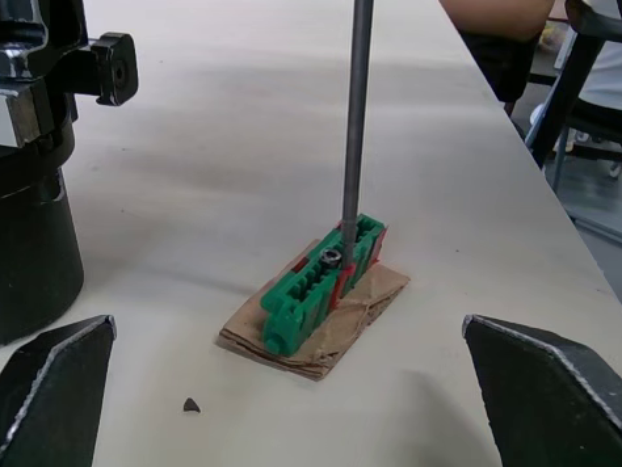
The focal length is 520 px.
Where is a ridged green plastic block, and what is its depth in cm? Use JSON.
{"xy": [298, 302], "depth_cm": 11.7}
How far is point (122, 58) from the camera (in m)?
0.097
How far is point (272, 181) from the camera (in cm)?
18.9
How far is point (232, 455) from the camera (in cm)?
10.1
